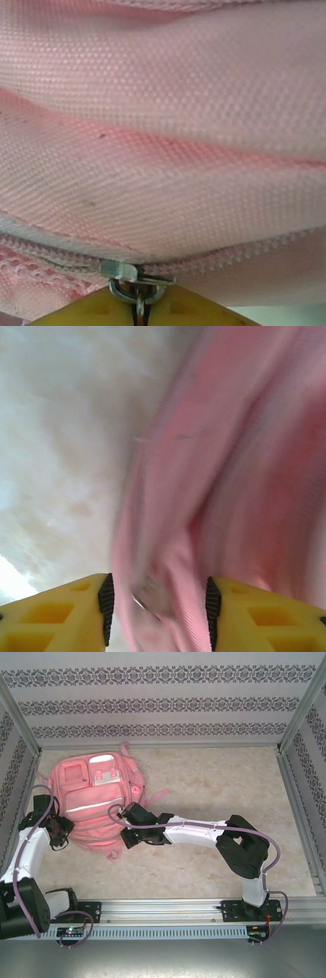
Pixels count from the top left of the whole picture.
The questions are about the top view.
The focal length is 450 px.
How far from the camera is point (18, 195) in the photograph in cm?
8.2

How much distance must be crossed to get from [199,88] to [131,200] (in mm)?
22

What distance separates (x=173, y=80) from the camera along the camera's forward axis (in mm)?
72

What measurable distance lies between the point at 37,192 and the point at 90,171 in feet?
0.04

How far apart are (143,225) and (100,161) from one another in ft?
0.04

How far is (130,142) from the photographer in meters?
0.08

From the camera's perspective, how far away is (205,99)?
0.233ft

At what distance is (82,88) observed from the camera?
0.246ft

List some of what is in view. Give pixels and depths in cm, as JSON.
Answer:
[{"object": "bag", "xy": [174, 89], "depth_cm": 7.2}]

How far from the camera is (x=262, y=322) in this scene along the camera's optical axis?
0.15 m

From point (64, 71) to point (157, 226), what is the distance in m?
0.03

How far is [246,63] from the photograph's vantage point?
0.07 meters

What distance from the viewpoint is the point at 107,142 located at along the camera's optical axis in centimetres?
7.8

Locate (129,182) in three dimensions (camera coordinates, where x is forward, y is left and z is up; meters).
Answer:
(0.076, 0.006, -0.003)

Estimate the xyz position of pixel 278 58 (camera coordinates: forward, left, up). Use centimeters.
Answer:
(7.1, -1.8, 1.6)
